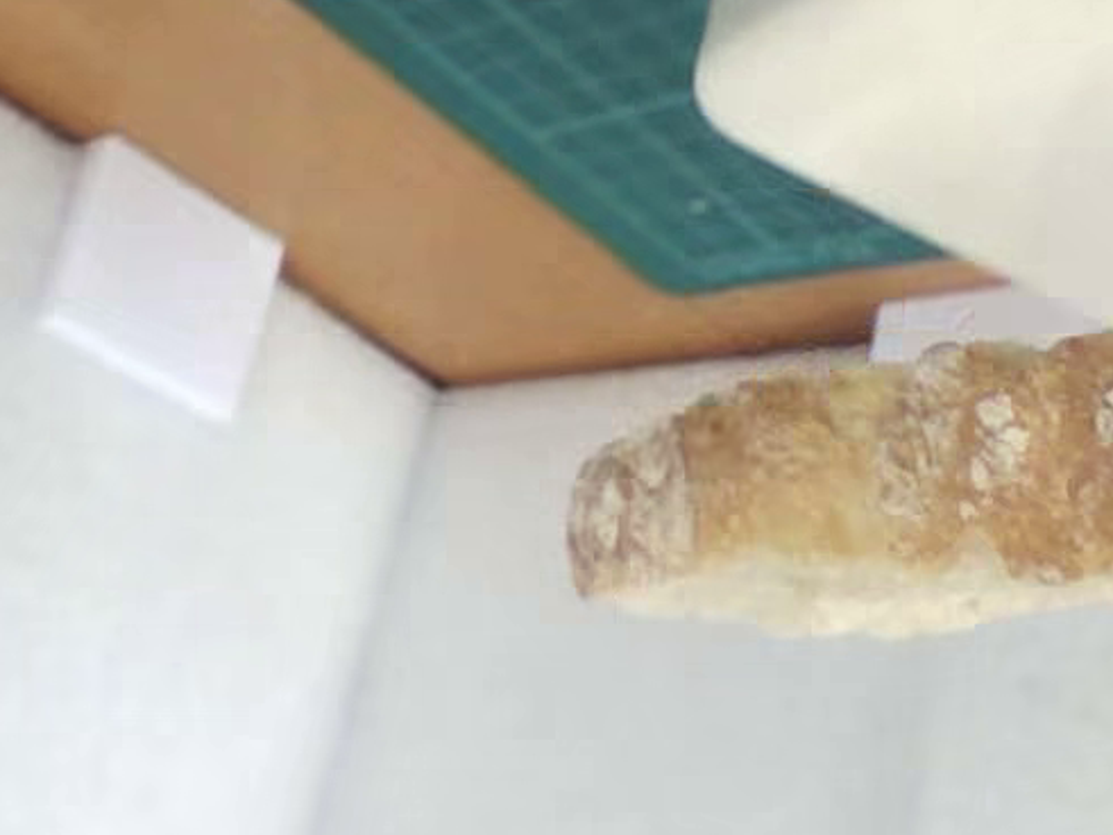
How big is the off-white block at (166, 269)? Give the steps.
True size ≈ 6.9 cm
Endpoints: (114, 369), (205, 196)
Size in the image = √((205 - 114)² + (369 - 196)²) = 195 px
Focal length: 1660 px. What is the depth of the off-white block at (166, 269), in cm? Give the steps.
Distance = focal length × true size / size in the image = 1660 × 6.9 / 195 = 58.7 cm
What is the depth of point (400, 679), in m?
0.615
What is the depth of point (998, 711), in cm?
45.3
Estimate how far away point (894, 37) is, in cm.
28.8
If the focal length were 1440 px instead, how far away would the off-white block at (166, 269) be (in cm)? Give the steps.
Distance = focal length × true size / size in the image = 1440 × 6.9 / 195 = 51.0 cm
